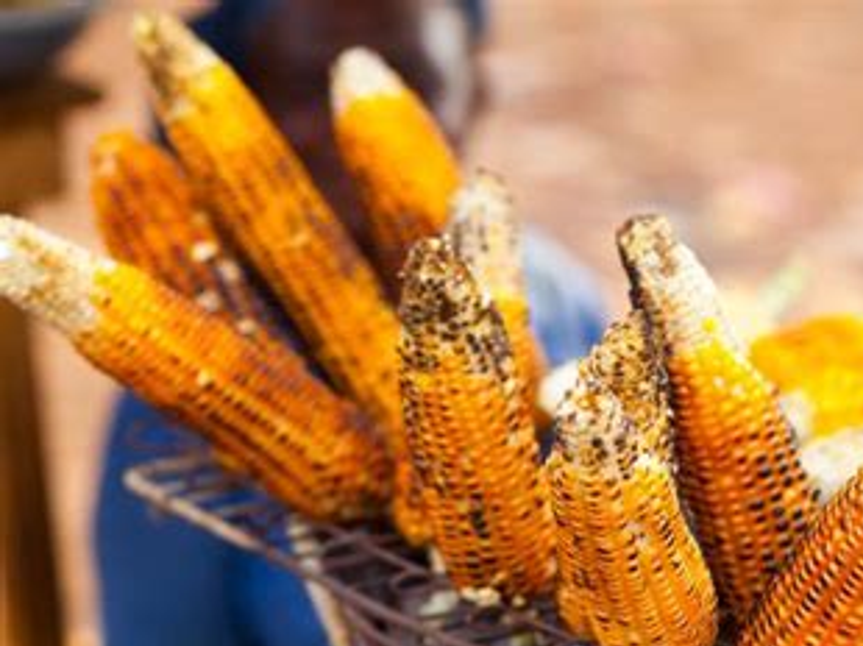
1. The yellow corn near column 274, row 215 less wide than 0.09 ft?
No.
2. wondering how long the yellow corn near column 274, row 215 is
Maybe 0.7 ft.
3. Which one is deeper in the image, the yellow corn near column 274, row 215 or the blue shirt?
It would be the blue shirt.
